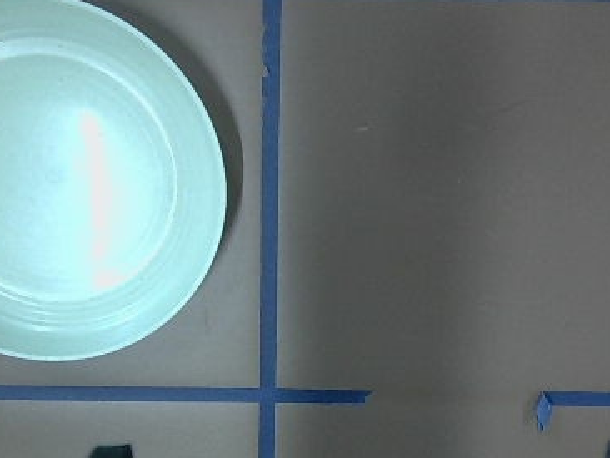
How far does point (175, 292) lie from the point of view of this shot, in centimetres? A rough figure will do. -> Roughly 44 cm
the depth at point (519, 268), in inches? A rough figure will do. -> Roughly 18 in
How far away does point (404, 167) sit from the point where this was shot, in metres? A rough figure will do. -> Roughly 0.44 m
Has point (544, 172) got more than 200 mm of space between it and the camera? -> Yes
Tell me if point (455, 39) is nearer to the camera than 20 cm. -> No
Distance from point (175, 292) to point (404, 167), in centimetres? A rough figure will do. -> Roughly 15 cm
